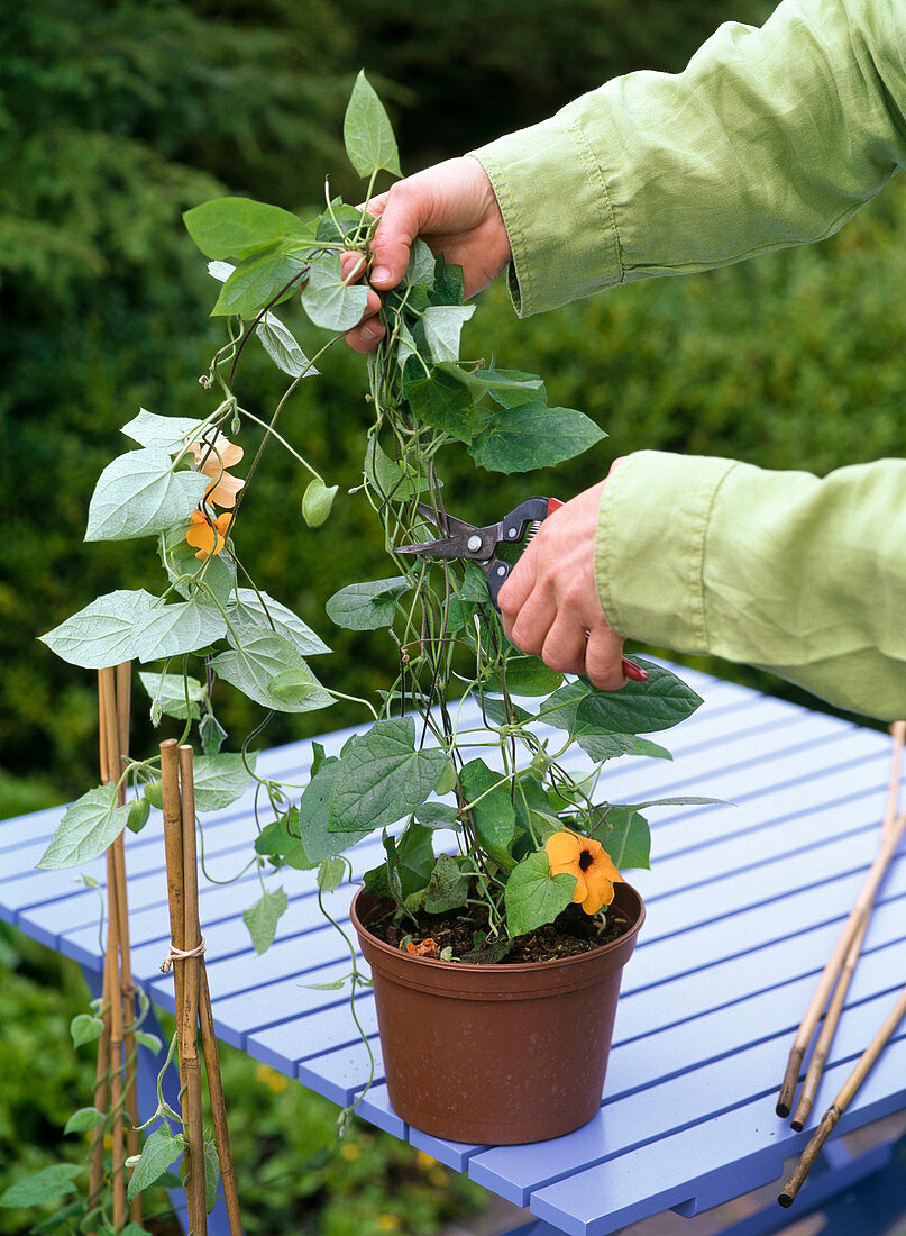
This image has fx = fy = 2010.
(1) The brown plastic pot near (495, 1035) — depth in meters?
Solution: 1.29 m.
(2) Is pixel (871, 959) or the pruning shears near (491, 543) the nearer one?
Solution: The pruning shears near (491, 543).
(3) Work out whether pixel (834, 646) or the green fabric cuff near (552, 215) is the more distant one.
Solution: The green fabric cuff near (552, 215).
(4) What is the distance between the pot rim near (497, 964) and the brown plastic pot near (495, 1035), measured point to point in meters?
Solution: 0.05 m.
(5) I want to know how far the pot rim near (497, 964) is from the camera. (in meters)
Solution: 1.28 m.
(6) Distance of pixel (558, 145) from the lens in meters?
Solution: 1.41 m.
